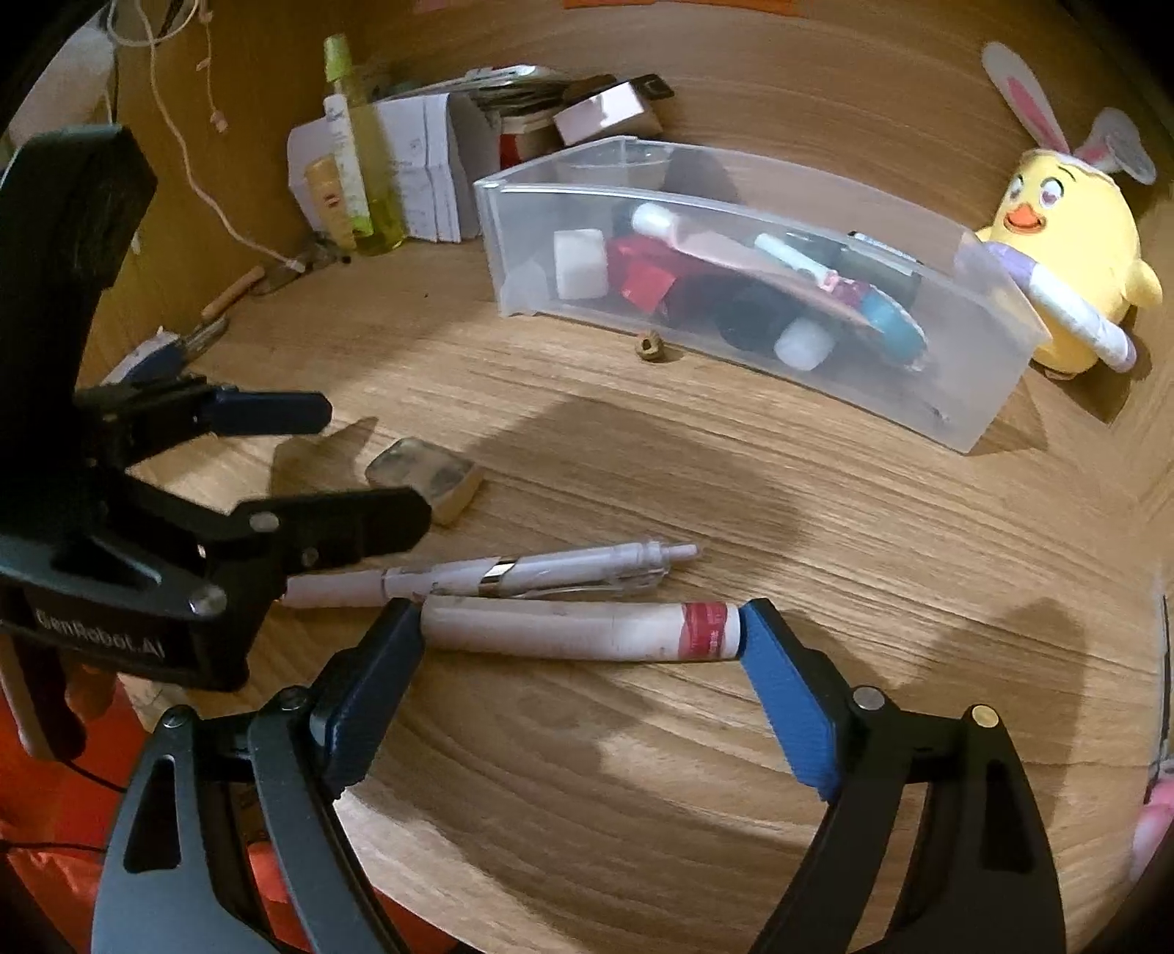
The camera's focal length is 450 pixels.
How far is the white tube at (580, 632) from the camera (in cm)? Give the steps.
Actual span ≈ 1.5 cm
Endpoints: (580, 660), (581, 602)
Apparent span = √((581 - 580)² + (660 - 602)²) = 58 px
Distance from the camera = focal length × actual span / apparent span = 450 × 1.5 / 58 = 11.6 cm
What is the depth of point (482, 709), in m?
0.110
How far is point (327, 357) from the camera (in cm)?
23.1
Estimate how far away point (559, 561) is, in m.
0.127
